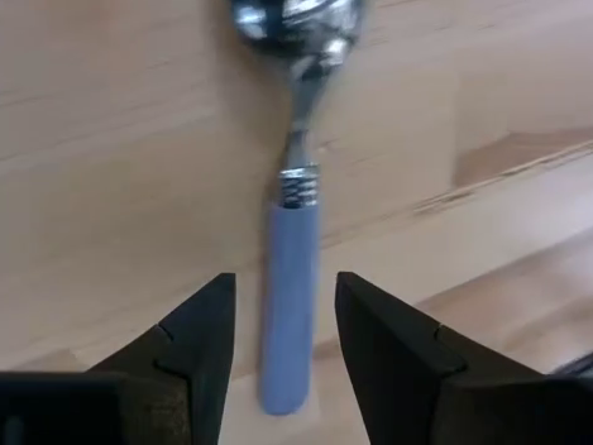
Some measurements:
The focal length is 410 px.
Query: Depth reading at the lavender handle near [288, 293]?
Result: 12 cm.
